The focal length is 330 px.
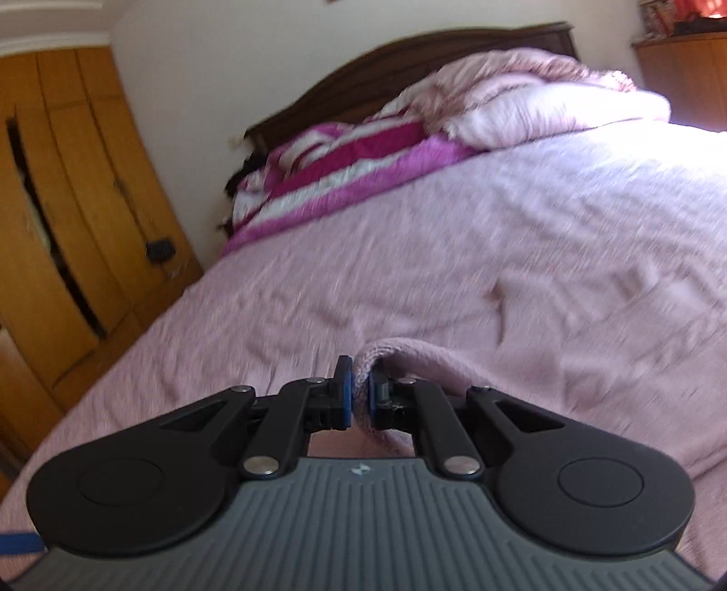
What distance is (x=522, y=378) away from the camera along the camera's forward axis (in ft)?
0.62

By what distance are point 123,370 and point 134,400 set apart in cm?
23.4

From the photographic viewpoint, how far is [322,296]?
48.3cm

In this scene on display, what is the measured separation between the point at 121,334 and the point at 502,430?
2252mm

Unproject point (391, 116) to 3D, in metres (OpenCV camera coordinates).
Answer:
(0.138, -0.855, 1.580)

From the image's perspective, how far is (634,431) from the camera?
0.403ft

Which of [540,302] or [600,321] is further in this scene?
[540,302]

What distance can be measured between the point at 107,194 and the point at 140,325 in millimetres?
930

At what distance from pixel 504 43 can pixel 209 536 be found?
214.9 cm

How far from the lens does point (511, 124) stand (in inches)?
36.33

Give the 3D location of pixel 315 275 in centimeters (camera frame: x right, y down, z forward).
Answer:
(-8.4, -1.5, 58.5)

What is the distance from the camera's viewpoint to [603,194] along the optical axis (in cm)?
41.3

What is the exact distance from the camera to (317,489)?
0.05m

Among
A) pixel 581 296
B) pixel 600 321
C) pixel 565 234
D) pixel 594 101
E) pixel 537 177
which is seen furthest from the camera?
pixel 594 101

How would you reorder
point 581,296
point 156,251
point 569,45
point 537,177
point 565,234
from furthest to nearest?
point 156,251 → point 569,45 → point 537,177 → point 565,234 → point 581,296

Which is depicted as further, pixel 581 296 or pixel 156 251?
pixel 156 251

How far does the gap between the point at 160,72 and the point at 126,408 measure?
8.316ft

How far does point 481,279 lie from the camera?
0.33 m

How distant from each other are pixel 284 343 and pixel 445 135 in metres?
0.89

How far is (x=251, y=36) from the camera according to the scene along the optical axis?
5.443 ft

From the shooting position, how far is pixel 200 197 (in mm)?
2279

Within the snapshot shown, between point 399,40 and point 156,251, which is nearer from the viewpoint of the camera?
point 399,40

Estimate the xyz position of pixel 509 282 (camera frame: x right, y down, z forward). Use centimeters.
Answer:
(13.7, -0.2, 30.1)
